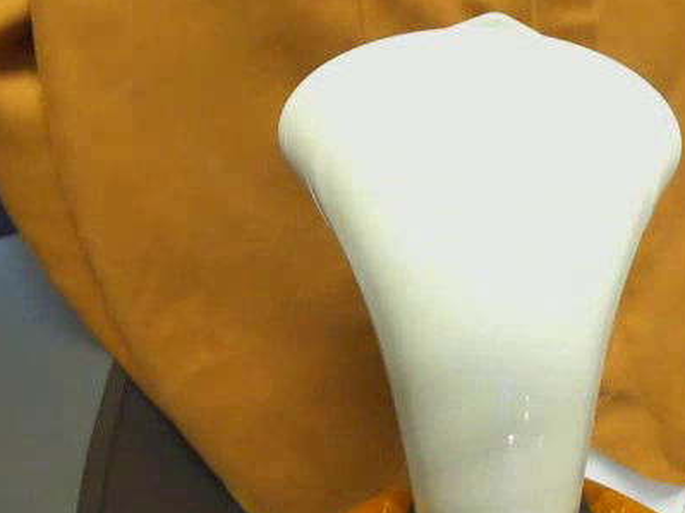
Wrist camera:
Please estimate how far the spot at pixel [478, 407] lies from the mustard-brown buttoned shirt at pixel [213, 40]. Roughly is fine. about 7 inches
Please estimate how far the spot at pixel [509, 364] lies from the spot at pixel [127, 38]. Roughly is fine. about 8 inches
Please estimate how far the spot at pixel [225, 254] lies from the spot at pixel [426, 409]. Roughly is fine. about 6 inches
